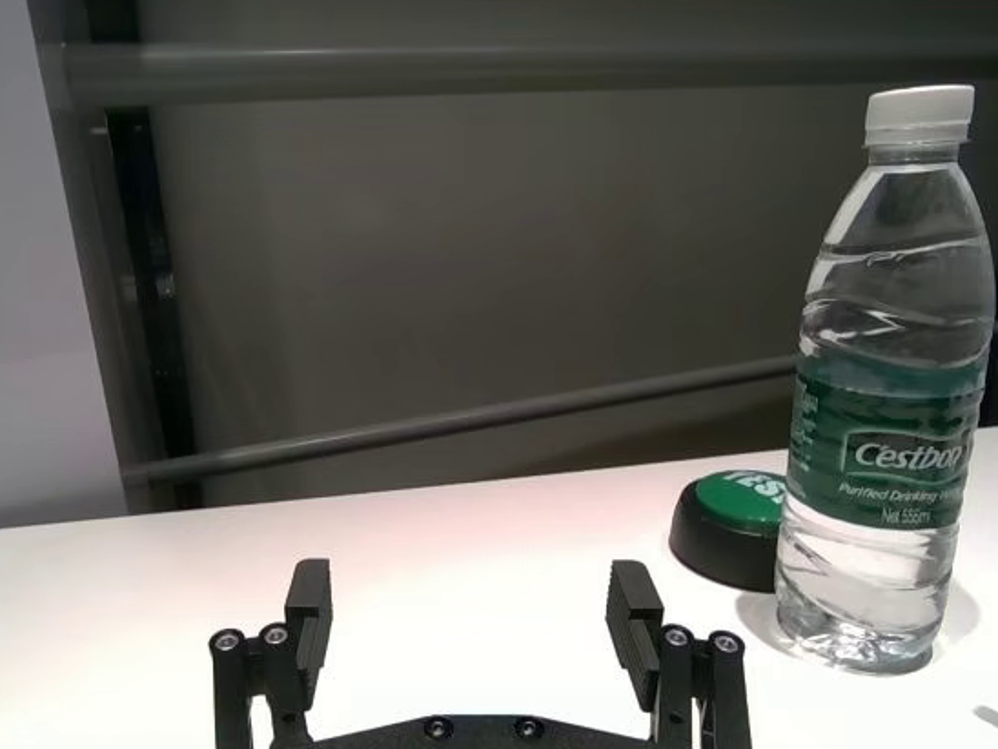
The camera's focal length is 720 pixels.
[request] How long does the bottle near (x=898, y=310) measure from end to end?
[reply] 0.216 metres
